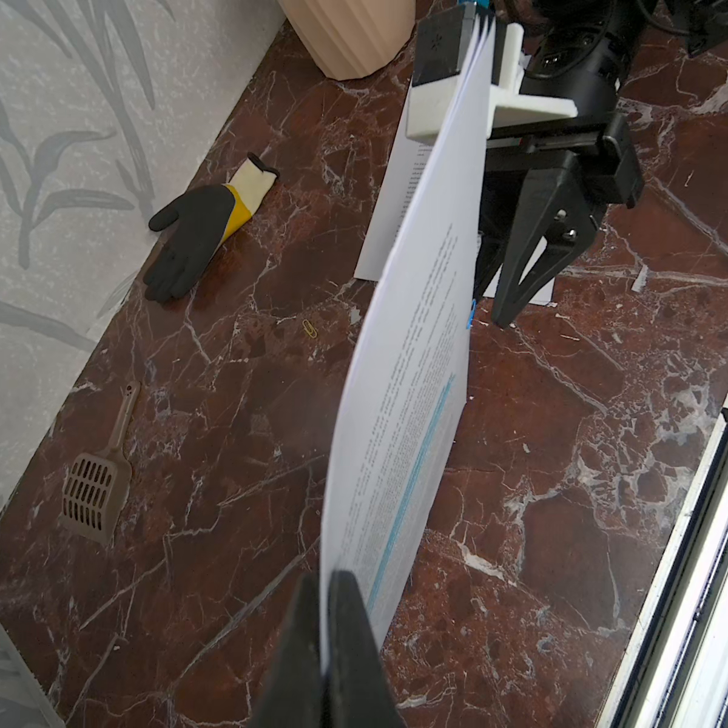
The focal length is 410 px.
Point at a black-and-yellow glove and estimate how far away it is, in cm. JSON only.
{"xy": [215, 208], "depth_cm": 57.6}
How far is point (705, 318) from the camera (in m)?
0.356
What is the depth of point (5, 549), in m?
0.576
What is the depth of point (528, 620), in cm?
34.0
